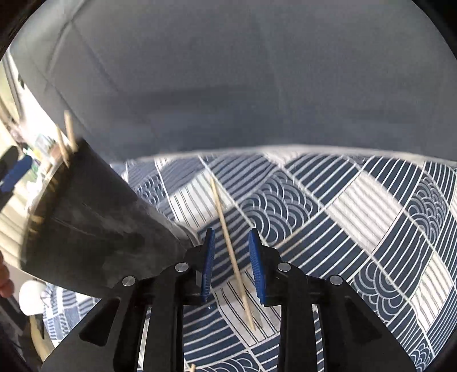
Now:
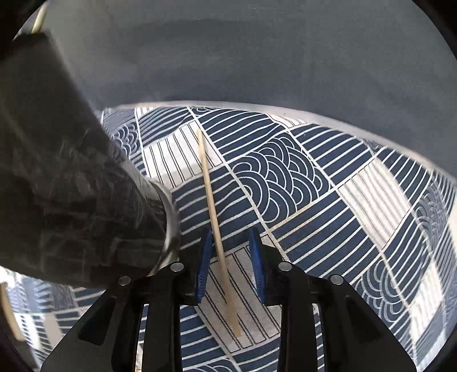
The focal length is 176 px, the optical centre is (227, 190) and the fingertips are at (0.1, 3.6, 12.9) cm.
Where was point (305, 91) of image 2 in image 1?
[290, 129]
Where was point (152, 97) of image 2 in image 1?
[167, 149]
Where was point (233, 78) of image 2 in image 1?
[230, 129]
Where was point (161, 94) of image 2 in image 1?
[175, 146]
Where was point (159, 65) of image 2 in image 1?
[168, 125]
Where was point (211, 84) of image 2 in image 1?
[214, 136]
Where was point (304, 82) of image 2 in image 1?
[287, 123]
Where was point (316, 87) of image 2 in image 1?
[298, 124]
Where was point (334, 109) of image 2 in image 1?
[319, 137]
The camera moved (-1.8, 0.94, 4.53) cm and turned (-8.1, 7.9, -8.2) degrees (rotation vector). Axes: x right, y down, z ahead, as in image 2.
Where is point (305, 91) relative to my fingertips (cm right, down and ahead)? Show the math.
In image 1: (290, 129)
Lens distortion: too large to triangulate
Depth by eye ≈ 14.5 cm
Right of the camera ≈ 7.8 cm
Down from the camera ≈ -10.1 cm
From the fingertips = (right, down, depth) - fingertips = (7.8, -10.1, 14.5) - (0.1, 3.6, 12.9) = (7.7, -13.7, 1.6) cm
Between the fingers? no
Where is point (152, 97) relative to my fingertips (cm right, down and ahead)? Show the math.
In image 1: (167, 149)
Lens distortion: too large to triangulate
Depth by eye ≈ 21.5 cm
Right of the camera ≈ -11.1 cm
Down from the camera ≈ -13.7 cm
From the fingertips = (right, down, depth) - fingertips = (-11.1, -13.7, 21.5) - (0.1, 3.6, 12.9) = (-11.2, -17.3, 8.6) cm
Between the fingers? no
